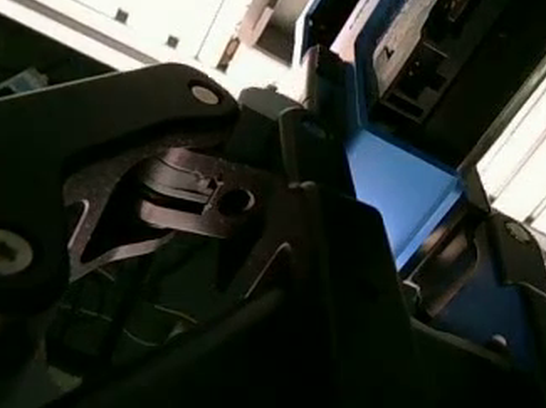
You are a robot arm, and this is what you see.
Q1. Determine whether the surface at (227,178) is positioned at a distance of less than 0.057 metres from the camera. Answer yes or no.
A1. No

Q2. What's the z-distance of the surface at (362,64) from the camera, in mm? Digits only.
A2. 149

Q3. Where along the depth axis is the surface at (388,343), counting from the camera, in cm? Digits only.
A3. 7.8

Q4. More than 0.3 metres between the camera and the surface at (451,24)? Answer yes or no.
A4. No

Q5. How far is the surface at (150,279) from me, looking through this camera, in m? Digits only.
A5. 1.681

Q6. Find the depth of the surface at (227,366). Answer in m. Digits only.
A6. 0.074

